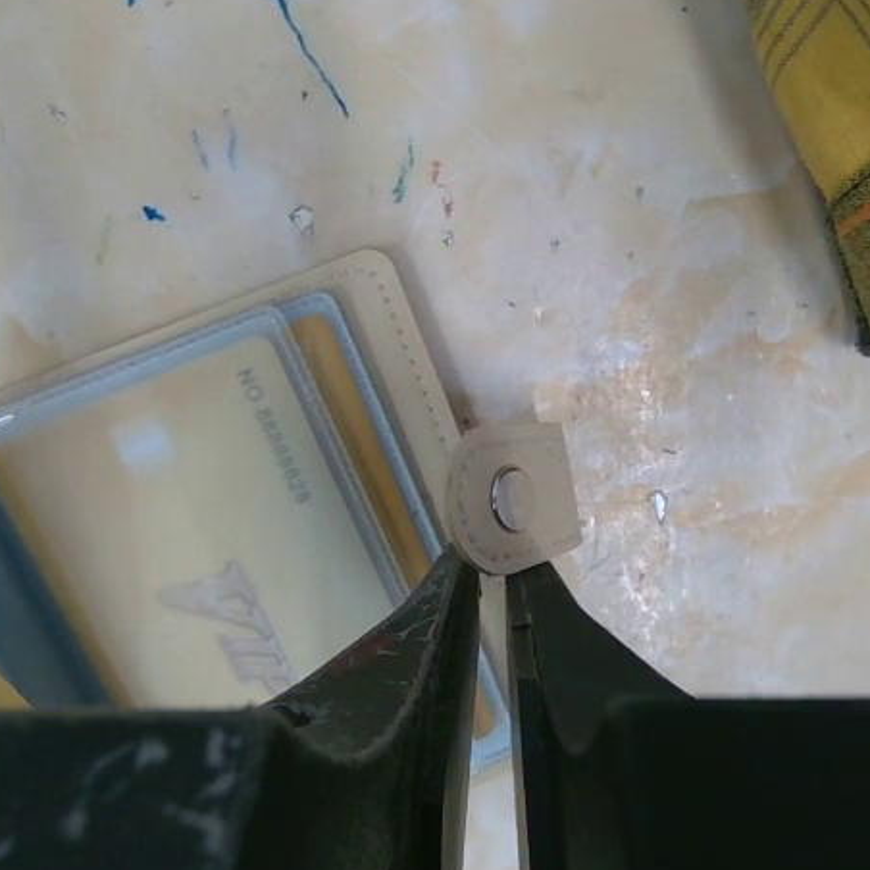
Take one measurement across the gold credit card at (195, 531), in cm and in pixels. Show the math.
True size ~ 5.7 cm
Endpoints: (56, 595), (331, 469)
Size in pixels = sqrt((331 - 56)**2 + (595 - 469)**2) = 302 px
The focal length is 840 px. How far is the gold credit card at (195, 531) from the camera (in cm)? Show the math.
Depth = focal length * true size / size in pixels = 840 * 5.7 / 302 = 15.9 cm
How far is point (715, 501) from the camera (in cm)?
16.4
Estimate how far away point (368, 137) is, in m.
0.15
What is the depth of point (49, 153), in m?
0.14
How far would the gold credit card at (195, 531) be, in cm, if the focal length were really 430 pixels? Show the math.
Depth = focal length * true size / size in pixels = 430 * 5.7 / 302 = 8.1 cm
